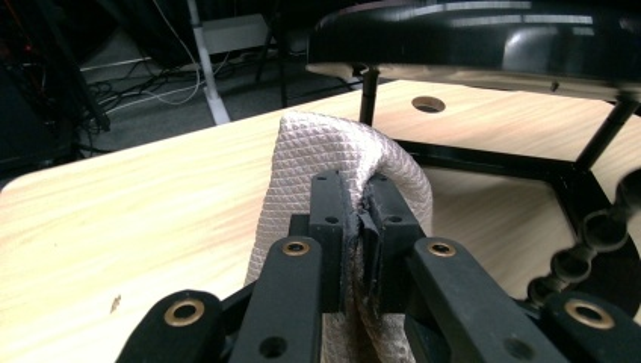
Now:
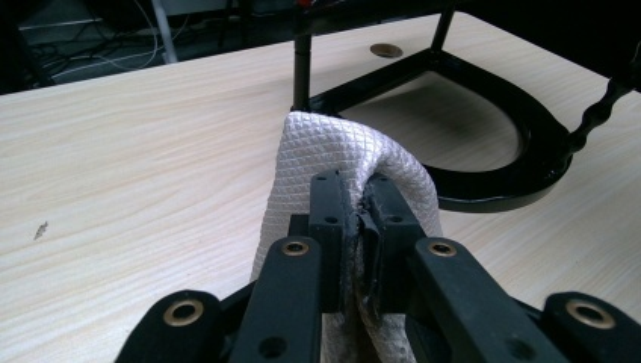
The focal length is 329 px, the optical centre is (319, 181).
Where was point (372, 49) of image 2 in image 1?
[414, 101]
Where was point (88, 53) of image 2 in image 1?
[137, 89]
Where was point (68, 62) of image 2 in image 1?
[120, 98]
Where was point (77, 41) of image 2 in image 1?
[129, 78]
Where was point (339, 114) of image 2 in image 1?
hidden
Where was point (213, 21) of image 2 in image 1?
[251, 56]
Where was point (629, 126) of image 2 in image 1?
out of view
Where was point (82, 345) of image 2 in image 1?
out of view
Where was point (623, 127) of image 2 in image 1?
out of view
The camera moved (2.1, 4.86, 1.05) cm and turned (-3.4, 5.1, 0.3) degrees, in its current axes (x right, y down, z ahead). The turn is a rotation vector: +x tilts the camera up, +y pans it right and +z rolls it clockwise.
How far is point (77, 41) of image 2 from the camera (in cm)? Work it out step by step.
In image 1: (129, 78)
Lens distortion: small
With the camera's turn undone = (129, 78) rotated by (3.4, -5.1, -0.3) degrees = (82, 50)
Shift in y = 50 − 41 = 9 px, too small to triangulate
Estimated depth ≈ 172.4 cm
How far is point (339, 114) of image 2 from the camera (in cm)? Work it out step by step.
In image 1: hidden, so can't triangulate
Estimated depth ≈ 37.0 cm
